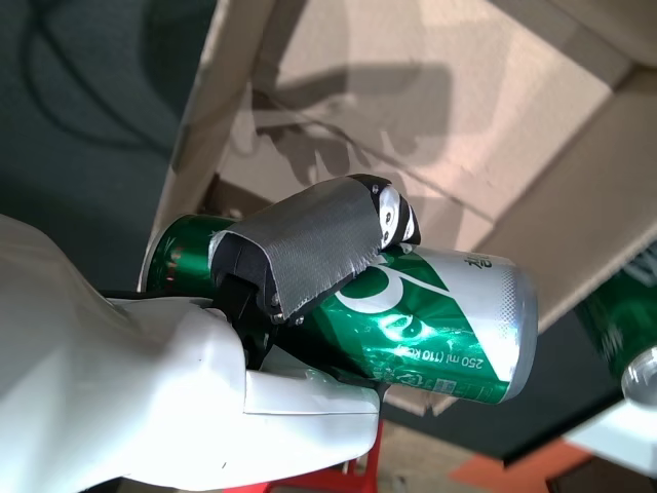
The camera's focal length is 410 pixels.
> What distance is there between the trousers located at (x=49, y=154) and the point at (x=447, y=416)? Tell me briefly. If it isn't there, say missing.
missing
> depth check: the open cardboard box located at (x=575, y=247) beyond the point at (x=540, y=165)? (yes/no)
If it isn't there, say missing.
No.
